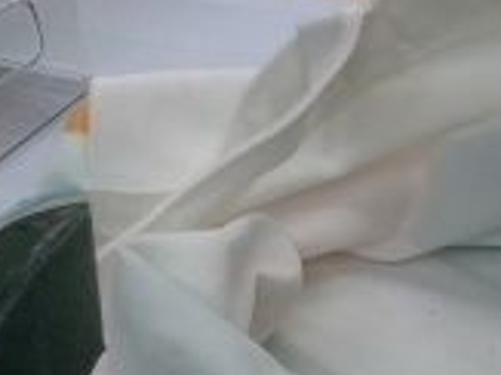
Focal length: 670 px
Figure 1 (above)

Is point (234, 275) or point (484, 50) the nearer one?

point (234, 275)

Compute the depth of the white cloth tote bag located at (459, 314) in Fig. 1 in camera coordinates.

22.7 centimeters

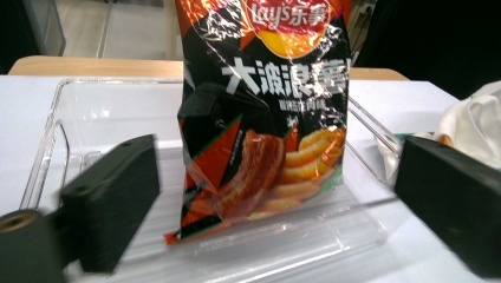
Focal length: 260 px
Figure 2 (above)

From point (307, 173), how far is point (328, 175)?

2.1 centimeters

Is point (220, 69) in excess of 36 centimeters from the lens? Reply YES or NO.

NO

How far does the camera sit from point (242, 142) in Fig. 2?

16.0 centimeters

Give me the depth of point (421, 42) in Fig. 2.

131.9 centimeters

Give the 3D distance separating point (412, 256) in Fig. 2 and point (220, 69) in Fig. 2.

23.3 centimeters

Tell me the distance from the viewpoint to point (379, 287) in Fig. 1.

24.1 centimeters

